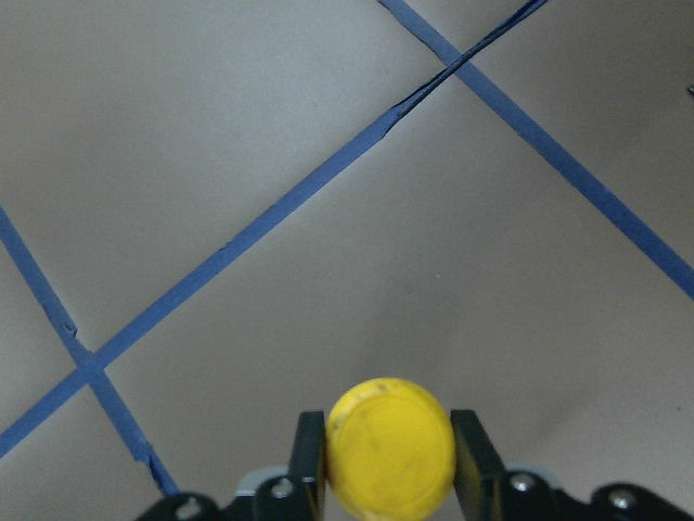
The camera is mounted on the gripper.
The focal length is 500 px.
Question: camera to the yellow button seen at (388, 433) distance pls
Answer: 14.2 centimetres.

